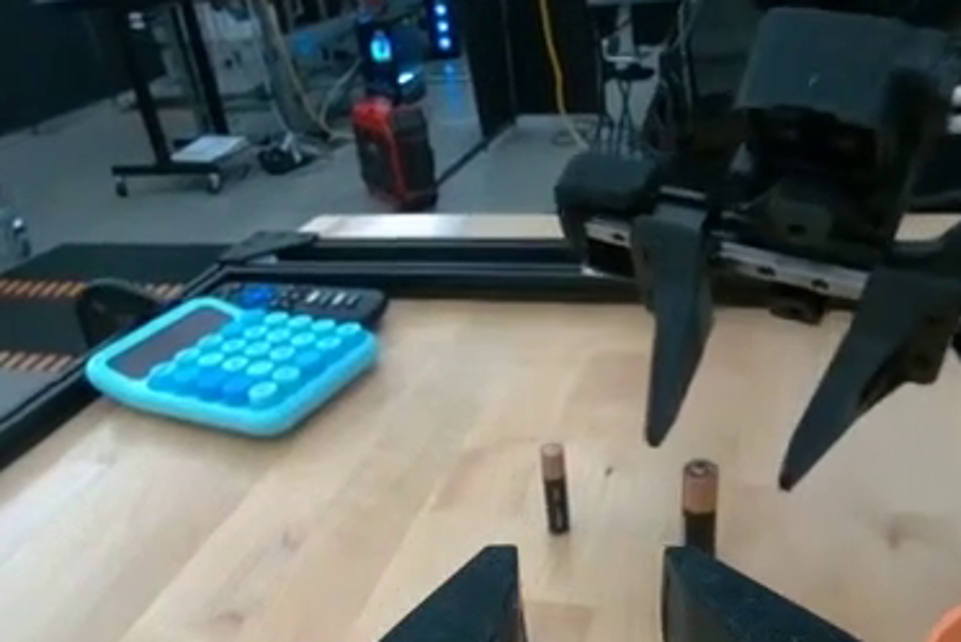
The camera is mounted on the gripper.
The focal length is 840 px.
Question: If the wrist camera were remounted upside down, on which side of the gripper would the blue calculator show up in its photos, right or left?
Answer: right

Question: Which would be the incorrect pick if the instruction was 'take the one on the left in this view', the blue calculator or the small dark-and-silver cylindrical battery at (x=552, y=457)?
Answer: the small dark-and-silver cylindrical battery

